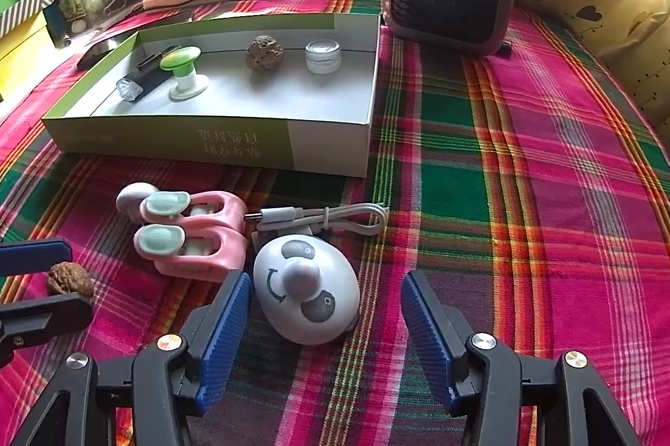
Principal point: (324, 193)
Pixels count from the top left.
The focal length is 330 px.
Operator: What is the position of the walnut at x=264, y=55 expressed in the camera frame? Axes: x right, y down, z forward. Answer in centimetres.
Robot: (-4.3, -10.2, 22.8)
Operator: Suppose the camera sits at the origin with axes x right, y down, z forward. Where, in centimetres, is the white egg-shaped panda toy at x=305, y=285?
Robot: (-0.6, 3.1, 10.8)
